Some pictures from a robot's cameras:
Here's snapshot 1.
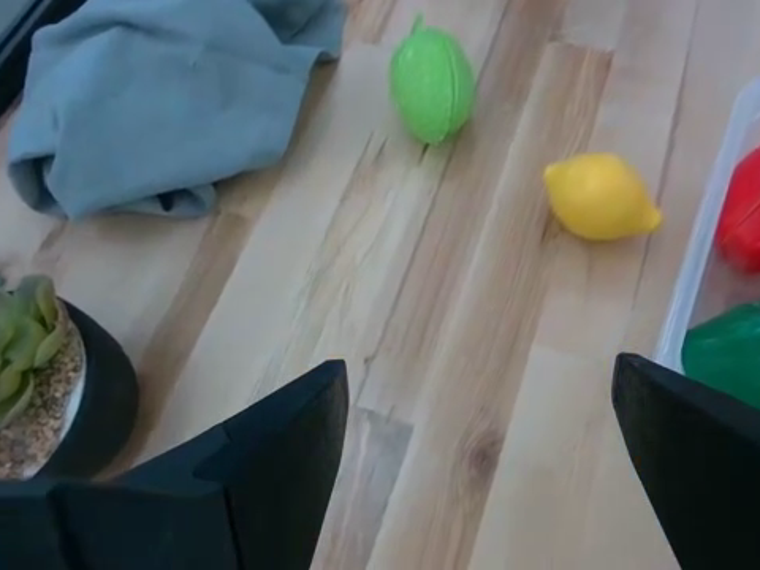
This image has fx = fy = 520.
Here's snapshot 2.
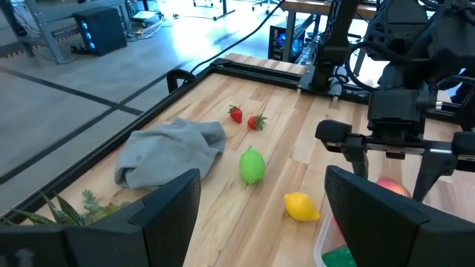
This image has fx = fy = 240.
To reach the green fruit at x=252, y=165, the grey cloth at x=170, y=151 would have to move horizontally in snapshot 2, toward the right.
